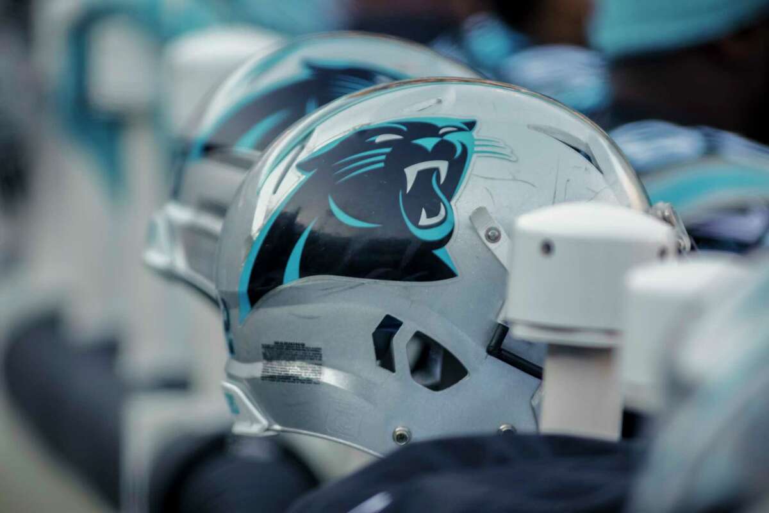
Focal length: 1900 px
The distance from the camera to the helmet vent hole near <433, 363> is 47.3 inches.
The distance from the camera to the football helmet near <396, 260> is 45.5 inches.
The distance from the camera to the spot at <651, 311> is 34.7 inches.
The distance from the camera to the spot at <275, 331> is 47.1 inches.
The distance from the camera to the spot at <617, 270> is 38.5 inches.
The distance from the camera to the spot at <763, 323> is 31.5 inches.
